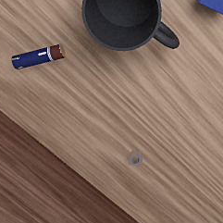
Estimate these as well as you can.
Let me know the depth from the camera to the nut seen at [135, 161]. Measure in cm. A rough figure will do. around 55 cm
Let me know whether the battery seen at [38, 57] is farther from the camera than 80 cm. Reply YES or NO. NO
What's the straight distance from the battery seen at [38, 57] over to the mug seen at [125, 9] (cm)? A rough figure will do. around 12 cm
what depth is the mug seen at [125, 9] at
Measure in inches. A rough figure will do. around 18 in
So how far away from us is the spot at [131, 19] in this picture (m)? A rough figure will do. around 0.45 m
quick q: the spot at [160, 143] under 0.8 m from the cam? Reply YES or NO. YES
